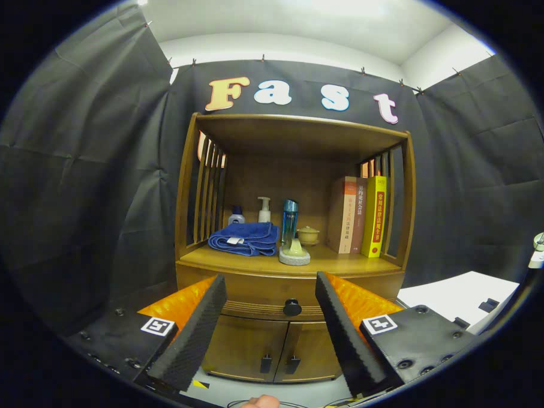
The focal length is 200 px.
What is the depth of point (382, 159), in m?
0.58
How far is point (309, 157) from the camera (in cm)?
76.7
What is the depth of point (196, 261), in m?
0.43
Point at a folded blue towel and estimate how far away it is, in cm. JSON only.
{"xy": [244, 238], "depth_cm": 54.9}
